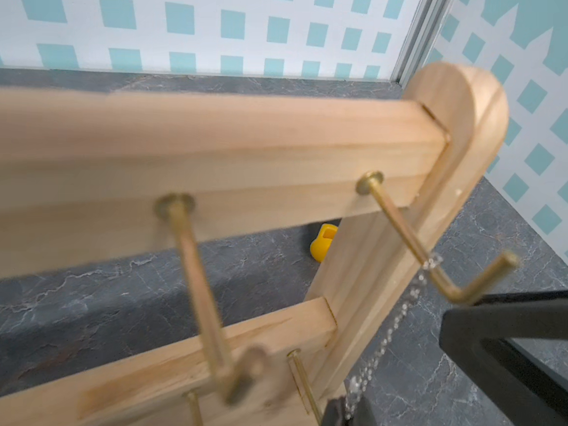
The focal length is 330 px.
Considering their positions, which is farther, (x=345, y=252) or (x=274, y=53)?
(x=274, y=53)

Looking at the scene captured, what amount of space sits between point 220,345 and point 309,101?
0.05m

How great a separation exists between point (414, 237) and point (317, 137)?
0.03m

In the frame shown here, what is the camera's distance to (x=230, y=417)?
17.7 cm

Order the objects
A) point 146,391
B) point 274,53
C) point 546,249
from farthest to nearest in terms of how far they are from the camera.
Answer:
point 274,53
point 546,249
point 146,391

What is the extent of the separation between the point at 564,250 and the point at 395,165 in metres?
0.47

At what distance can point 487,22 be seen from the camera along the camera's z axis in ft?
1.47

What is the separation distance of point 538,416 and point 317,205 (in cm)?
9.6

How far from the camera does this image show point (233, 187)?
0.06 metres

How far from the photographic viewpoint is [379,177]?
0.07 m

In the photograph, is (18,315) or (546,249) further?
(546,249)

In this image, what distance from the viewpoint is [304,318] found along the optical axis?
0.455ft

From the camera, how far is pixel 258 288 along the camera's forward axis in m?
0.25

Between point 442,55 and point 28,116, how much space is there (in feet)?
2.01

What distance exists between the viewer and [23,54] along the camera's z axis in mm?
399

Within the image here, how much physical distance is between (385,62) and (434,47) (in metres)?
0.08

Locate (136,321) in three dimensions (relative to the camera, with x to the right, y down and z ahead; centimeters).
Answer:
(-8.9, 6.4, 22.4)

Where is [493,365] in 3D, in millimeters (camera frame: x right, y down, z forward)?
(73, 50, 101)

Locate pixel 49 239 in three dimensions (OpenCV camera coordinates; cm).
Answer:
(-3.3, 0.4, 5.5)

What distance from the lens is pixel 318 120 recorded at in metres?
0.07

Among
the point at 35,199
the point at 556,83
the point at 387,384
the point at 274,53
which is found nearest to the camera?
the point at 35,199

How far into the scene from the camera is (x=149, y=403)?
11.5cm

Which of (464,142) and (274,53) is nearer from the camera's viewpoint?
(464,142)
